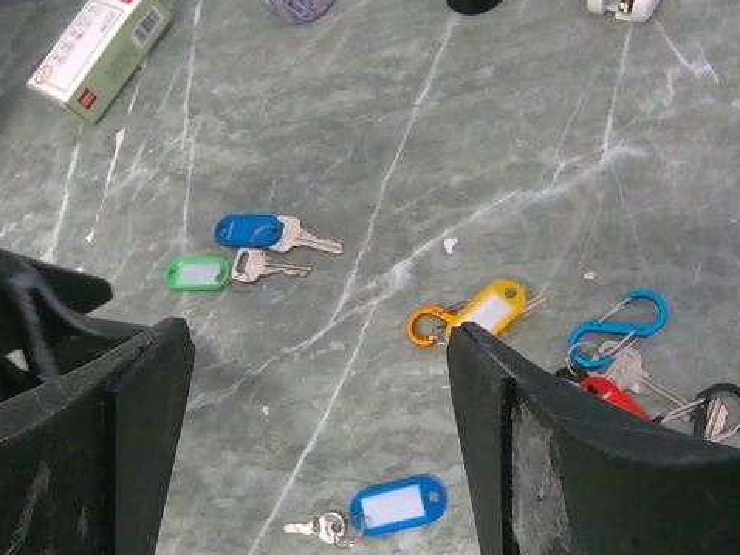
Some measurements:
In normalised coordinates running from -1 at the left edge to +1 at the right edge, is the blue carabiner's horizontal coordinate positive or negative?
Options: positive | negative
positive
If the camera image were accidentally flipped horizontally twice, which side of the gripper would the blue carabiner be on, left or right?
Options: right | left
right
